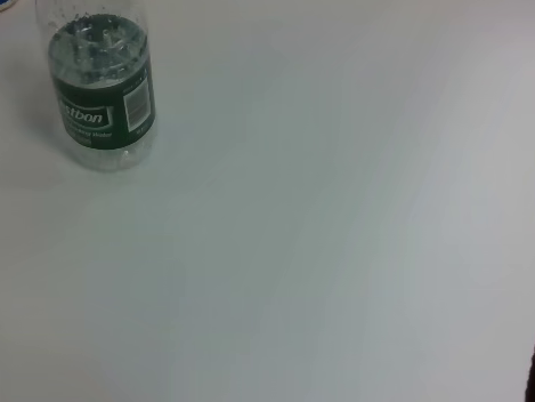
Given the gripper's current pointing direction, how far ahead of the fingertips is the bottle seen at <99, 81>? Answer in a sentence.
Along the tool axis, the bottle seen at <99, 81> sits beyond the tool tip by 28.0 centimetres.
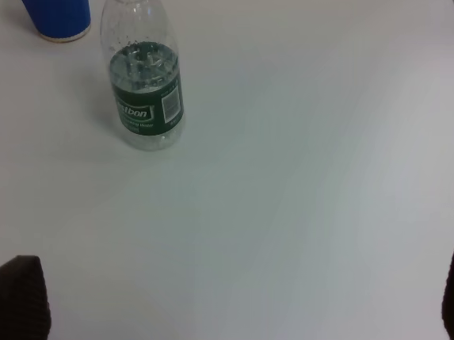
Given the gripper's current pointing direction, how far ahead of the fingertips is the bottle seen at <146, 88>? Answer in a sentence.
Along the tool axis, the bottle seen at <146, 88> sits beyond the tool tip by 28.0 centimetres.
